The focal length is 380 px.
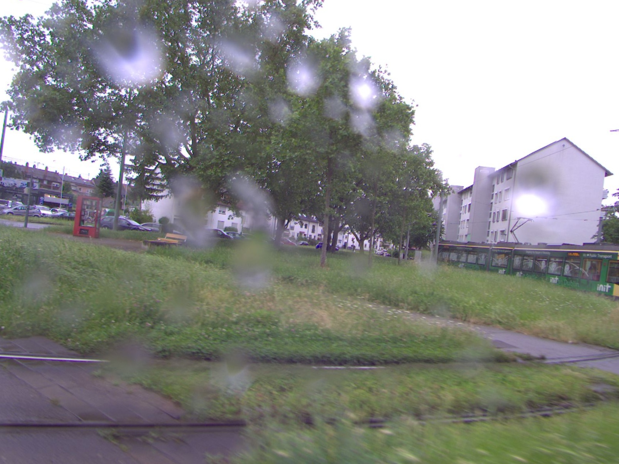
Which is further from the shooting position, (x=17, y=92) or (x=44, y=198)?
(x=44, y=198)

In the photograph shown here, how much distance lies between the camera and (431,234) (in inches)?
2269

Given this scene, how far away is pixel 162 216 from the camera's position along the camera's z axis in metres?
71.6

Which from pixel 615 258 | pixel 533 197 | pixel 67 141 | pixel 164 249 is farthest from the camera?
pixel 533 197

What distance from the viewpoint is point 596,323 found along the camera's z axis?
8744mm

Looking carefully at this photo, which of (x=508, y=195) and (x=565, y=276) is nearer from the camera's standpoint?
(x=565, y=276)

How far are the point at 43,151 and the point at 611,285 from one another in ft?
114

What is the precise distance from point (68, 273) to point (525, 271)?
31081 mm

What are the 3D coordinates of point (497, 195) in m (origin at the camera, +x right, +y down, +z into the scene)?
(26.80, -5.08, 52.91)

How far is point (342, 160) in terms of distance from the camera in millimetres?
15152

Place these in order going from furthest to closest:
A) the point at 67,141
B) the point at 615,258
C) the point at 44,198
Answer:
the point at 44,198 → the point at 67,141 → the point at 615,258

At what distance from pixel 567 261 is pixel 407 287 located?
19.7 meters

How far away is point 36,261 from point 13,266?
49 centimetres

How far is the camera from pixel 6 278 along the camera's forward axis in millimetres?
6093

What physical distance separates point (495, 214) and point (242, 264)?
48.1m

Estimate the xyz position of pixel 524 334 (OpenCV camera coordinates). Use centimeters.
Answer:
(487, 223, 826)

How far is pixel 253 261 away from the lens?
15568 mm

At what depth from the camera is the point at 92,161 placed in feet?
90.2

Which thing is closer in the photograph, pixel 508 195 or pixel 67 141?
pixel 67 141

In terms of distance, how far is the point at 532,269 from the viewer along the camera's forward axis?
2809cm

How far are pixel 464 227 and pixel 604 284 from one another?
49089 millimetres

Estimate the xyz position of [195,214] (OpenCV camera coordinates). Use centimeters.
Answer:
(-859, -127, 2984)

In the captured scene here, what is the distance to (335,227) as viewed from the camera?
132 ft
